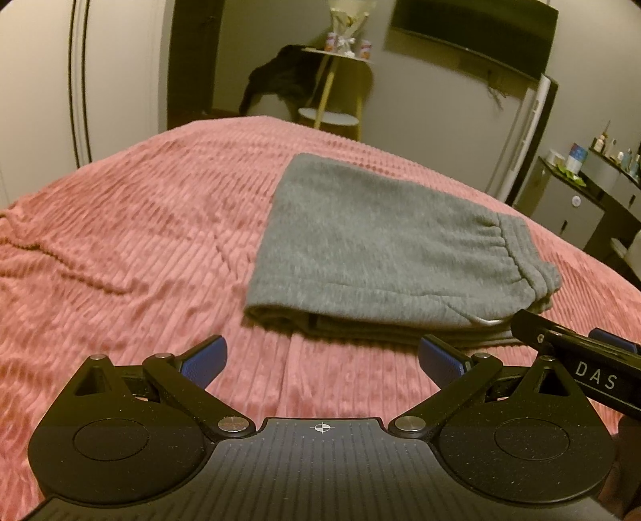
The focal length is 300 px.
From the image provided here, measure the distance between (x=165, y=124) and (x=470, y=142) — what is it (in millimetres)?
1792

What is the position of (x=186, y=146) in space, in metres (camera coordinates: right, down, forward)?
(-0.267, -0.240, 0.520)

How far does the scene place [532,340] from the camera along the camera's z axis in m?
0.127

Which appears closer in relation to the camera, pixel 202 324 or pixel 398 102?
pixel 202 324

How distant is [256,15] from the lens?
1657 mm

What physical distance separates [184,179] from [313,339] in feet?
1.108

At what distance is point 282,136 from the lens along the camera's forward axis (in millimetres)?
611

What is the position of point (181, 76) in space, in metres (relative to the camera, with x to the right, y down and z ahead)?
(-1.279, -1.751, 2.129)

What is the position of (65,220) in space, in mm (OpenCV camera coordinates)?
(-357, -67, 303)

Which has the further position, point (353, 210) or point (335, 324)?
point (353, 210)

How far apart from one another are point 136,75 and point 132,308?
129.2cm

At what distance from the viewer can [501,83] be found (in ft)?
4.350

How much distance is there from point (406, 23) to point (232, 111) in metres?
1.583

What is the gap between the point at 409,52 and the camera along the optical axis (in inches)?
58.29

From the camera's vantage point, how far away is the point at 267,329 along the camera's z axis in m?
0.256

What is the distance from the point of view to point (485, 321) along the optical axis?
238 mm

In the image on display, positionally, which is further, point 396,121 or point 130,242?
point 396,121

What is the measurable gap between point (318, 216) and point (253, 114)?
176.6 centimetres

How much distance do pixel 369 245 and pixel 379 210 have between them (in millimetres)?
72

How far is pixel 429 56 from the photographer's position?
1442mm

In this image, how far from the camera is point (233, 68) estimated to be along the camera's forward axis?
6.585 feet

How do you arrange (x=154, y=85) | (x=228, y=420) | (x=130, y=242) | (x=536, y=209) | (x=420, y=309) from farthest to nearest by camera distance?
(x=536, y=209) > (x=154, y=85) > (x=130, y=242) > (x=420, y=309) > (x=228, y=420)

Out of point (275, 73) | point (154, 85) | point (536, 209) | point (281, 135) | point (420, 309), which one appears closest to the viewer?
point (420, 309)
